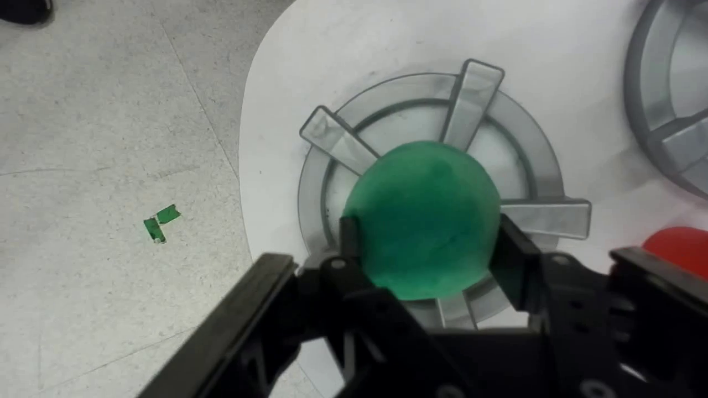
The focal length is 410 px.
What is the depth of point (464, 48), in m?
0.20
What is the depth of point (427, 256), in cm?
14.5
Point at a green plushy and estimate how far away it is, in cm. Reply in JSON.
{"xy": [423, 203], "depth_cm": 14.5}
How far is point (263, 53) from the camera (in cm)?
21.9
